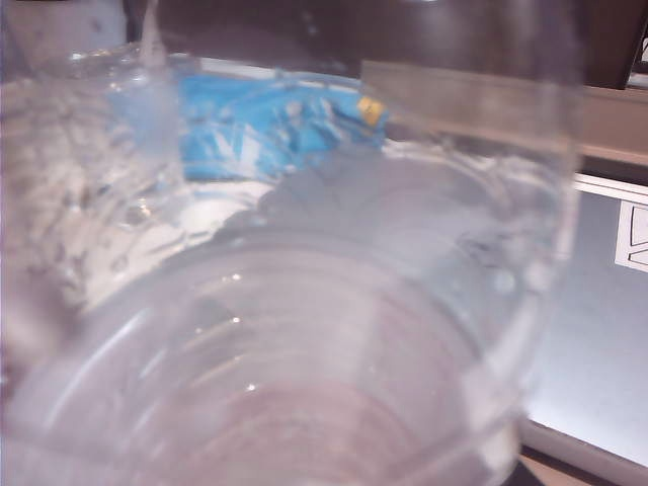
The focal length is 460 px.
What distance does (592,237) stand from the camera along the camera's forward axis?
28.5 cm

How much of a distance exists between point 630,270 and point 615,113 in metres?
0.266

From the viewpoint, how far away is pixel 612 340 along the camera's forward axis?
210mm

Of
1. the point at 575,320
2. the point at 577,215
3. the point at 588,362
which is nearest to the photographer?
the point at 588,362

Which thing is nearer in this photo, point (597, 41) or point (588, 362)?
point (588, 362)

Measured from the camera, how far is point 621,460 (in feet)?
0.540

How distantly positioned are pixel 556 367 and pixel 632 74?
0.398 meters

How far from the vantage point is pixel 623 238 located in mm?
284

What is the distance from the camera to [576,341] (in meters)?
0.210

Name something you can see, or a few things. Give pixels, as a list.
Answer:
- clear bottle (295, 334)

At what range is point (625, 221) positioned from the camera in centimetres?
30.3

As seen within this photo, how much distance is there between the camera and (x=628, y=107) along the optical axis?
44.5 cm

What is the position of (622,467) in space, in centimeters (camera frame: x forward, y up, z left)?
(16.4, -8.0, -10.4)

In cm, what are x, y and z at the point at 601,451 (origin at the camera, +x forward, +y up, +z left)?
(16.7, -7.6, -9.9)

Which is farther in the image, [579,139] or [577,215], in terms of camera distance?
[579,139]

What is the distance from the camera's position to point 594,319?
0.222 metres

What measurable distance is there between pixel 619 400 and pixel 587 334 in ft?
0.123

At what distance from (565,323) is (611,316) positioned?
0.98 inches
